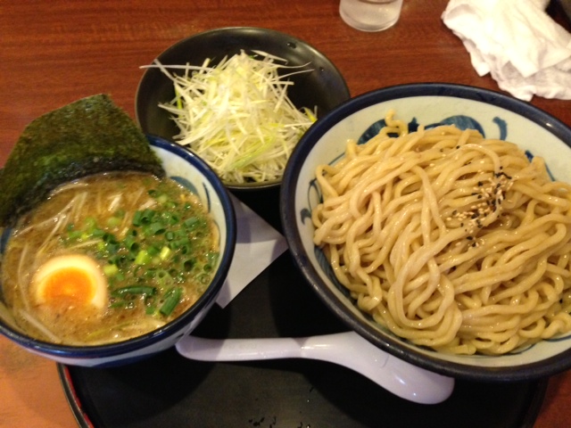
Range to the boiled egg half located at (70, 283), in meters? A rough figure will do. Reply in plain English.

Close to 0.39 meters.

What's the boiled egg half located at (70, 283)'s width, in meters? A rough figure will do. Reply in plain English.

Close to 0.04 meters.

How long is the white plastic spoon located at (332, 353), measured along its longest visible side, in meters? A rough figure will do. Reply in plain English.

Around 0.16 meters long.

